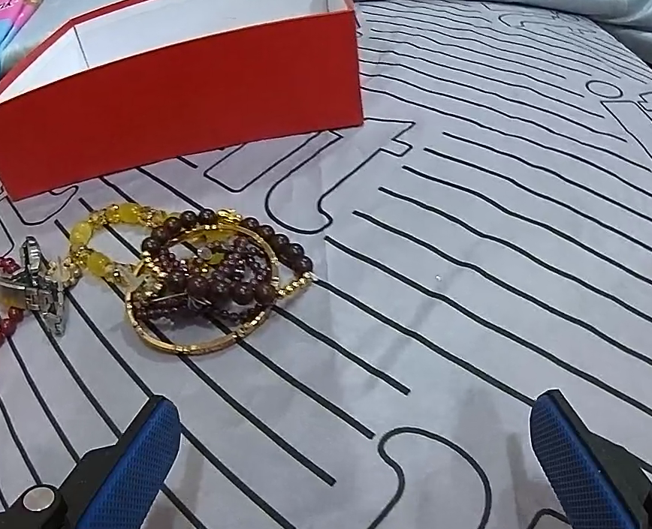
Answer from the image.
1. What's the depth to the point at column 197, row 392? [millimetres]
151
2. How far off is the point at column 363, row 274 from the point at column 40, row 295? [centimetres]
14.3
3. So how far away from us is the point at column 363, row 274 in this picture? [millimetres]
176
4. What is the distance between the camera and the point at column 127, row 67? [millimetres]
204
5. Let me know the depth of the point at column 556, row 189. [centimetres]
19.3
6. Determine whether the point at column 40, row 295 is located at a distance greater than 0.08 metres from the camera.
Yes.
